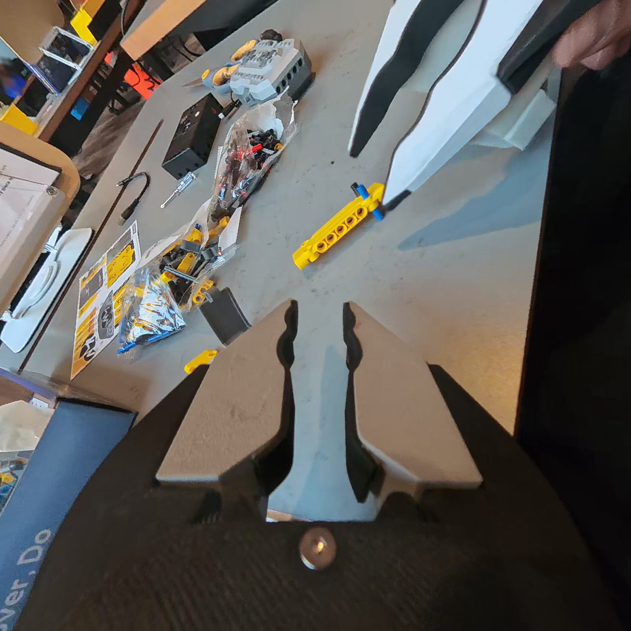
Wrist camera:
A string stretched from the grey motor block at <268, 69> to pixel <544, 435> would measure 39.9 cm.
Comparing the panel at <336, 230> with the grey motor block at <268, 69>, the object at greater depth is the grey motor block.
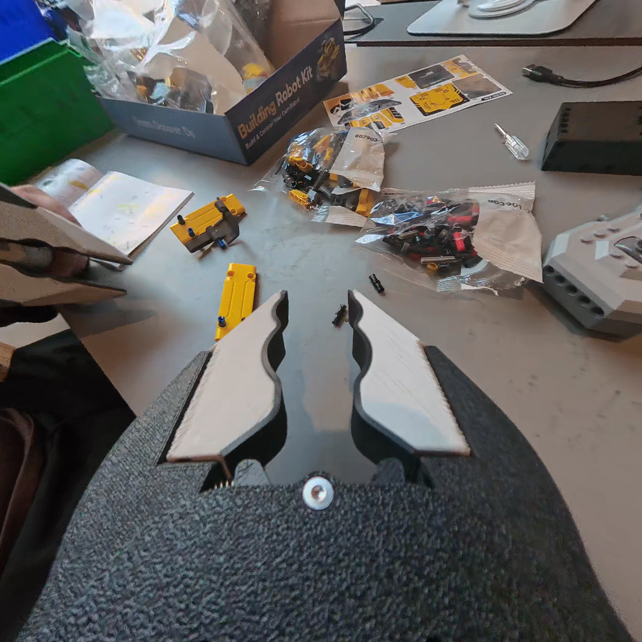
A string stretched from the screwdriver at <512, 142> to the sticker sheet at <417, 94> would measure 15.9 cm.
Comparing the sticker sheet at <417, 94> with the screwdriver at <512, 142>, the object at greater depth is the sticker sheet.
